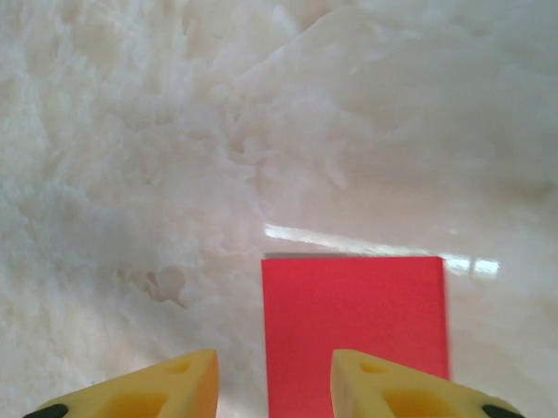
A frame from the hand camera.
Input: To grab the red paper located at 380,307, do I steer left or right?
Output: right
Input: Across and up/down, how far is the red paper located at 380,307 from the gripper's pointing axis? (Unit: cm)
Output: 5.1 to the right, 3.9 down
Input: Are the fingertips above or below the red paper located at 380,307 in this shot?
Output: below
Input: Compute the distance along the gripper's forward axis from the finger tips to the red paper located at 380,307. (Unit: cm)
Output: 7.3
